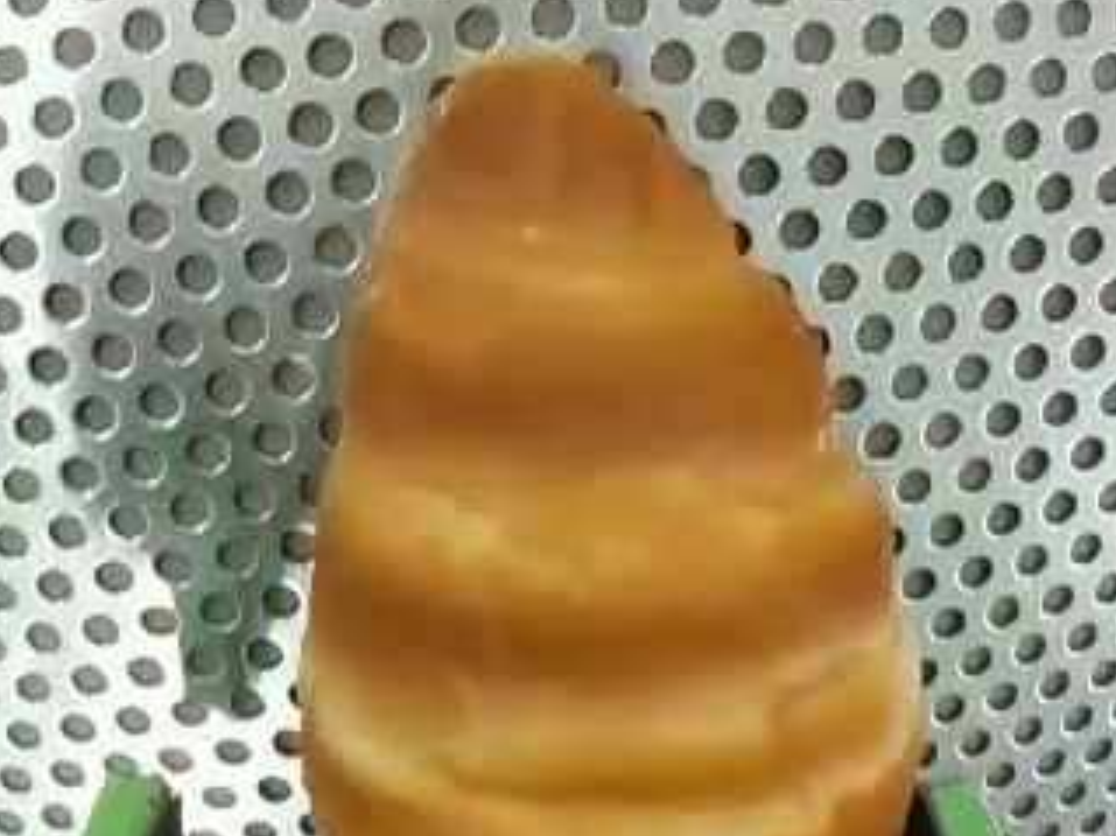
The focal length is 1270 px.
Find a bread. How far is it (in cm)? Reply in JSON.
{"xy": [613, 676], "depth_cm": 11.3}
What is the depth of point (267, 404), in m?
0.145
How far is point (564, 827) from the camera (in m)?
0.115
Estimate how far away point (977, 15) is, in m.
0.134
